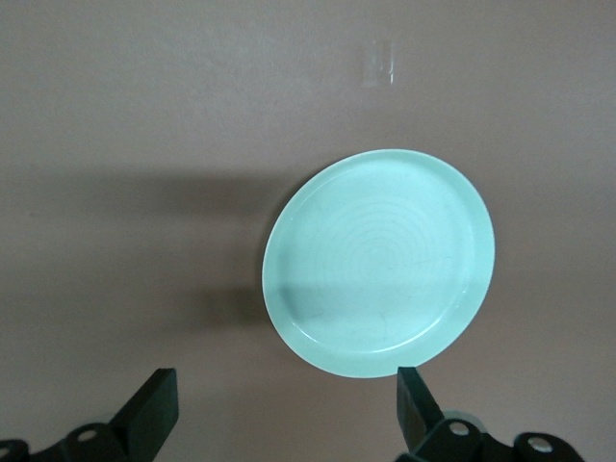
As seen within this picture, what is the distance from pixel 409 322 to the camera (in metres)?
0.317

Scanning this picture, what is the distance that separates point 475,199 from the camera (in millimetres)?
288

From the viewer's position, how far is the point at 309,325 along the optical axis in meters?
0.299

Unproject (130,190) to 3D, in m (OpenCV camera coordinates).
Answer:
(-0.122, -0.030, 0.250)

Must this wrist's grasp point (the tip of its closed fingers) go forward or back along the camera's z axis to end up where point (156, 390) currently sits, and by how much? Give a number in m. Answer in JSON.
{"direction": "back", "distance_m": 0.034}

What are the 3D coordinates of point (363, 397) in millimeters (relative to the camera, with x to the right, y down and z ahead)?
(47, 145, 332)

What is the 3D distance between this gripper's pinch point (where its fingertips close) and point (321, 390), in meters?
0.174

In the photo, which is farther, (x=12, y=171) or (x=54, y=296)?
(x=54, y=296)

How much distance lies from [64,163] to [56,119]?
2.7 cm

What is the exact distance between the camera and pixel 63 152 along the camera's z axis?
0.237m

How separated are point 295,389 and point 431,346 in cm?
12.1

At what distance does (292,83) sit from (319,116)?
0.029 metres

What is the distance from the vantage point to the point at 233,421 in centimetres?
31.3

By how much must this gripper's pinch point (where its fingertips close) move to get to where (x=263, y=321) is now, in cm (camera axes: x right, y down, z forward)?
(-2.7, 0.6, 13.0)

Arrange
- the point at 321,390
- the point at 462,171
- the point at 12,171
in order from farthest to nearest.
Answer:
the point at 321,390 → the point at 462,171 → the point at 12,171

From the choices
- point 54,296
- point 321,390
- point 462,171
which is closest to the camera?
point 54,296

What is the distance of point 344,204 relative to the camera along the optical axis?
279 millimetres

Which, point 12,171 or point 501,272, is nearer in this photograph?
point 12,171

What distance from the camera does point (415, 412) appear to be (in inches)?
4.78

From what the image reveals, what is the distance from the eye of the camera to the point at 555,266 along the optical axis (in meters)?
0.333

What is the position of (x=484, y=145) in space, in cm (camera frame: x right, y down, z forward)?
(13.6, -7.0, 29.0)

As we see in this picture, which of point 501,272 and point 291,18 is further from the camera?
point 501,272

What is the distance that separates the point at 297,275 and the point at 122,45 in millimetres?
191

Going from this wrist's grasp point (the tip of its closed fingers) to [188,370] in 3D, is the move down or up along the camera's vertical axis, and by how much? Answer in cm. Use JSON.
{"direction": "down", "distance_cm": 4.4}

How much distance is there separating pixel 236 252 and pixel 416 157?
0.493 feet

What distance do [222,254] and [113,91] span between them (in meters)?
0.127

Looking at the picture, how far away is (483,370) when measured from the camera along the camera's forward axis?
349 mm
